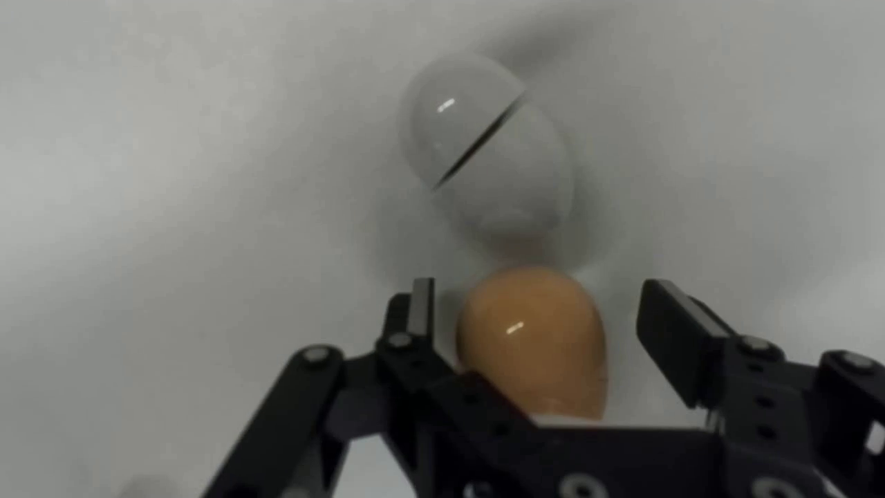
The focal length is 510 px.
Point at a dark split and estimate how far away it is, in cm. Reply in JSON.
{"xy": [477, 146], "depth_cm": 13.3}
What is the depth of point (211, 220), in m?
0.17
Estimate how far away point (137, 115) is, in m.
0.17
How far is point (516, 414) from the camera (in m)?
0.09
